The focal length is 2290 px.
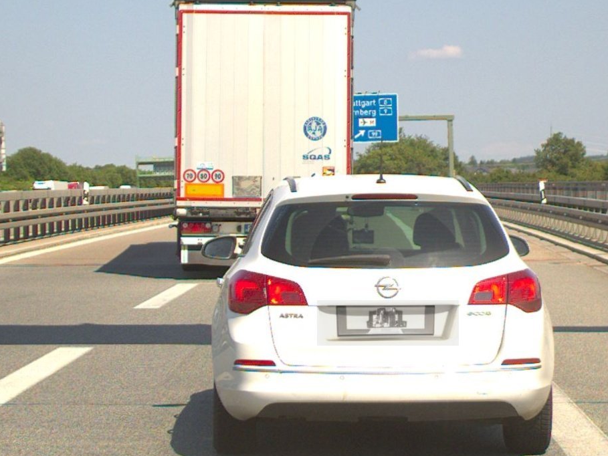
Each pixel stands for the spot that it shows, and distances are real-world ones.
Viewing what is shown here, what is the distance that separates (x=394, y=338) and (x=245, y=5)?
21551 millimetres

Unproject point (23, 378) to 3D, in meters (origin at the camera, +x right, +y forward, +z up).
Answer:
(-2.01, 16.47, -1.07)

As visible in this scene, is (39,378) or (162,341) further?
(162,341)

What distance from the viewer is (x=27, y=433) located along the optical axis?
13.1 meters

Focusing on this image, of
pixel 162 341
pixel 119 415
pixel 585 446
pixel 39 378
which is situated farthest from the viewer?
pixel 162 341

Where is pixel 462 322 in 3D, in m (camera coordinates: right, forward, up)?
(0.74, 10.73, -0.44)

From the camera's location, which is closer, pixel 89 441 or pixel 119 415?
pixel 89 441

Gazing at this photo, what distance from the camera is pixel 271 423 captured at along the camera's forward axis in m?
10.7

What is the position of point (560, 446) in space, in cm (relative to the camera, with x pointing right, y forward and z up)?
(126, 1124, -107)

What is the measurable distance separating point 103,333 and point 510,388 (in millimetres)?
10881

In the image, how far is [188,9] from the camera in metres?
31.9

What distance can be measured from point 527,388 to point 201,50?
2181 centimetres

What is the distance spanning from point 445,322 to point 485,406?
447mm

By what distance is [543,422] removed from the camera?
10630 mm

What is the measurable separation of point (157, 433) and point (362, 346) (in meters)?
2.83

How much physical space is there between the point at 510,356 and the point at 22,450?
3.03 metres

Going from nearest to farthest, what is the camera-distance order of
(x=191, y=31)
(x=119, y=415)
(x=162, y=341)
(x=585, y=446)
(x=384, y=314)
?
1. (x=384, y=314)
2. (x=585, y=446)
3. (x=119, y=415)
4. (x=162, y=341)
5. (x=191, y=31)

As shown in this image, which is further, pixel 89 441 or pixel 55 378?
pixel 55 378

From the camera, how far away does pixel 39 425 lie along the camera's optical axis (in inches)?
530

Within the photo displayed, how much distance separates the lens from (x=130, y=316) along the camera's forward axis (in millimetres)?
23388

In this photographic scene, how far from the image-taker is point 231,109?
32272 millimetres

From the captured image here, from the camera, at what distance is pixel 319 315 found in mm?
10650

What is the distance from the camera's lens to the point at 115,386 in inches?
631
